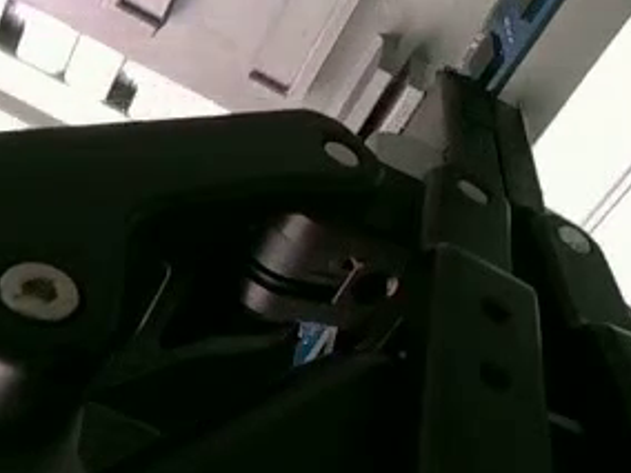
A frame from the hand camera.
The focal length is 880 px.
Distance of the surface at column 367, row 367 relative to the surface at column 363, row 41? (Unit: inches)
About 7.6 inches.
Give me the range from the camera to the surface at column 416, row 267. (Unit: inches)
I'd say 4.1 inches.
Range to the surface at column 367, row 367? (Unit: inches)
3.6 inches or so.
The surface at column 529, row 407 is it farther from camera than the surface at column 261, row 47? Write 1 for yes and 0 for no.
0
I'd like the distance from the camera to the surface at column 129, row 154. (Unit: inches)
3.9 inches or so.
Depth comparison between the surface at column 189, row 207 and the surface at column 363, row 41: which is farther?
the surface at column 363, row 41
